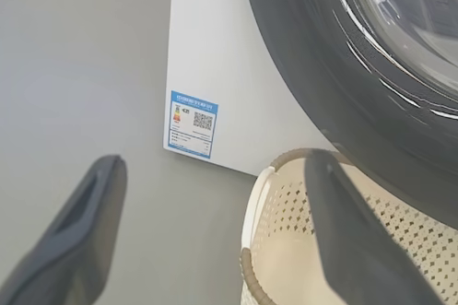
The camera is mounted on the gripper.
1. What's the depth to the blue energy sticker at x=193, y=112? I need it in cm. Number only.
59.3
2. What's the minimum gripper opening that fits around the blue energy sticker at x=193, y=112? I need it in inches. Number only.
2.5
